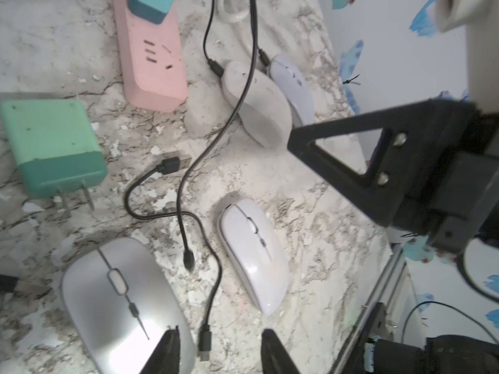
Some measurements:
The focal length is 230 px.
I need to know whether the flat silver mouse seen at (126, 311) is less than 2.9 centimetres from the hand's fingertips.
No

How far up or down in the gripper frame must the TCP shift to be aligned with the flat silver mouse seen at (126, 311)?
Down 2.7 centimetres

